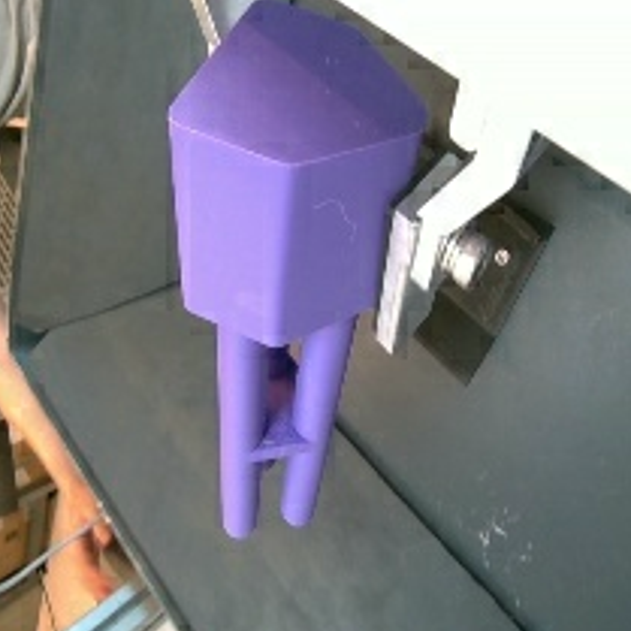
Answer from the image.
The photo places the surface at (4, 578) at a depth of 215.9 centimeters.
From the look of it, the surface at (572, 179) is 35.1 centimeters from the camera.
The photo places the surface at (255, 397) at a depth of 14.9 centimeters.
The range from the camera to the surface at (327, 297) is 12.5 centimeters.
